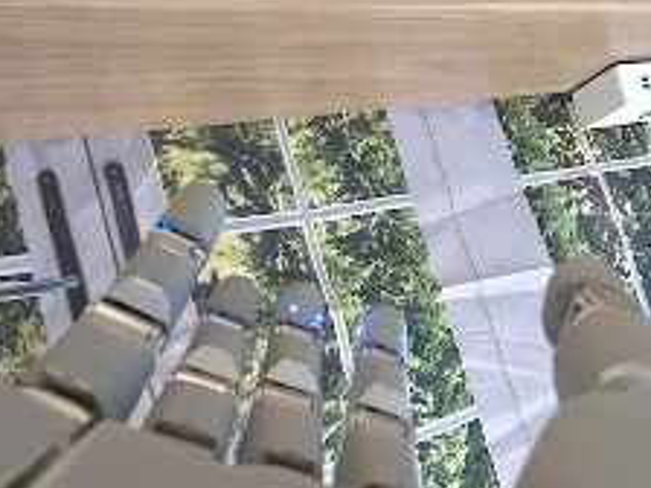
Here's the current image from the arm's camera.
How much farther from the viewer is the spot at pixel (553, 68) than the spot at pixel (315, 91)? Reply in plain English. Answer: About 4.4 in further away.
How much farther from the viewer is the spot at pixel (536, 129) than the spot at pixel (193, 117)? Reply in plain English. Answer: About 7.9 in further away.
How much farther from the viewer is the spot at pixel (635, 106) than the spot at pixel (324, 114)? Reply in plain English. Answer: About 4.1 in further away.
